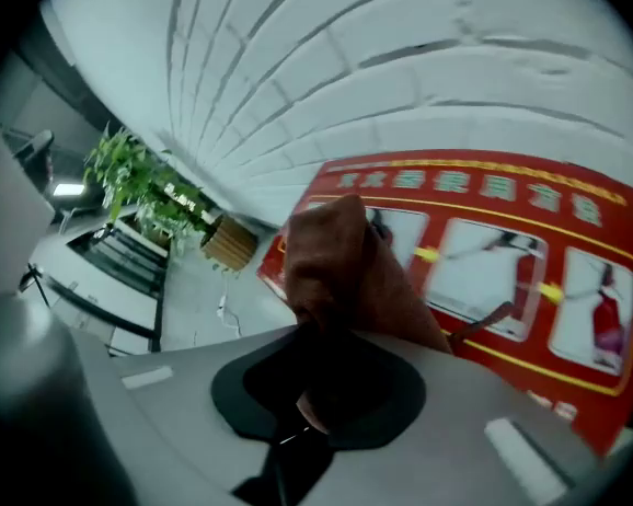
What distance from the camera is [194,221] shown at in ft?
3.534

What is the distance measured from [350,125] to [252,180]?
0.538 meters

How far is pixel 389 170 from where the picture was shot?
0.137m

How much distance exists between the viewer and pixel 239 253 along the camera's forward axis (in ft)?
4.274

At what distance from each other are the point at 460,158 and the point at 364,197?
3.53 inches

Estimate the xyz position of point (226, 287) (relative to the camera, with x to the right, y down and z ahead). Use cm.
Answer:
(-83.1, 31.6, 141.5)

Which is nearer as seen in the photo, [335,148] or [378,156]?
[378,156]

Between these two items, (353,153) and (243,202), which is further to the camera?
(243,202)

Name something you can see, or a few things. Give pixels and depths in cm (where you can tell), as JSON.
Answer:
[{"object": "red box", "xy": [524, 271]}, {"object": "brownish-red cloth", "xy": [343, 264], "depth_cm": 10.4}]

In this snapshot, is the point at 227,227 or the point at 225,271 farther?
the point at 225,271

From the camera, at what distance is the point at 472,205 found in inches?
3.12

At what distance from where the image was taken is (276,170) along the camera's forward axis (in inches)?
17.58

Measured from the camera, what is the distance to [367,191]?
144mm

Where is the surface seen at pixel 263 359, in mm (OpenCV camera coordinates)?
(-24, 47, 65)

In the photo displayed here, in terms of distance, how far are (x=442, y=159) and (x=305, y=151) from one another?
0.273 meters

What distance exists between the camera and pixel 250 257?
1.376 meters

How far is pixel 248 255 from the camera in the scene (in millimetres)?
1356

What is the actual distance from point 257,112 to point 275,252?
0.290 meters
